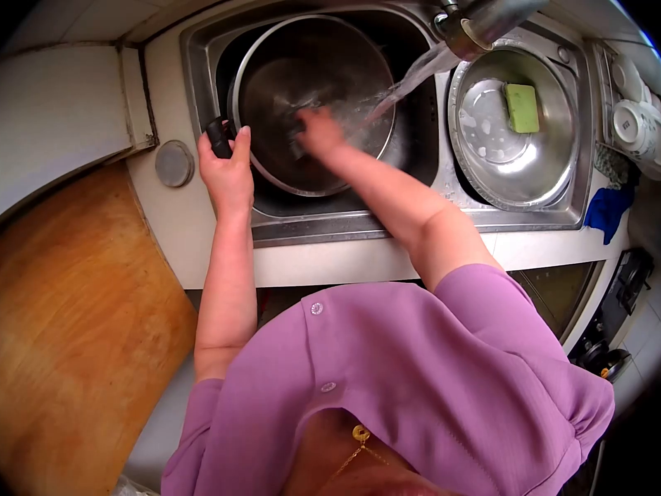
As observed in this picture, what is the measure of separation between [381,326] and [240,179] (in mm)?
228

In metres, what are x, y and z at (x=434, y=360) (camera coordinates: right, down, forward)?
(0.073, 0.077, 0.153)

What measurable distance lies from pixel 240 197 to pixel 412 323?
0.24 metres

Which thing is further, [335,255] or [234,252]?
[335,255]

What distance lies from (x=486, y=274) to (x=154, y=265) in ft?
1.83

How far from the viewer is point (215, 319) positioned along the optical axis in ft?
1.02

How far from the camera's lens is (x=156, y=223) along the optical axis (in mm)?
422

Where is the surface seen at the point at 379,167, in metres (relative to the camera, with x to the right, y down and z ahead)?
(0.069, -0.116, 0.347)

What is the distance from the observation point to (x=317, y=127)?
15.91 inches

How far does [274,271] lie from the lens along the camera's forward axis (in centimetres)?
46.0

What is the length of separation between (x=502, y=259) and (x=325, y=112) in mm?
436

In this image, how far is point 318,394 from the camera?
0.657 feet

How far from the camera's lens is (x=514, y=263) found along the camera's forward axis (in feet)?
1.38

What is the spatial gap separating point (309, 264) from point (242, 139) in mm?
242

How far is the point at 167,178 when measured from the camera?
1.182ft

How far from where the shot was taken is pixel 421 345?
0.17 metres

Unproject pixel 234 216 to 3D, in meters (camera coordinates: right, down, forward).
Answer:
(-0.120, -0.040, 0.299)

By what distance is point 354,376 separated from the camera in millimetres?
209

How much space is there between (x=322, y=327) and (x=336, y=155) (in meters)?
0.27
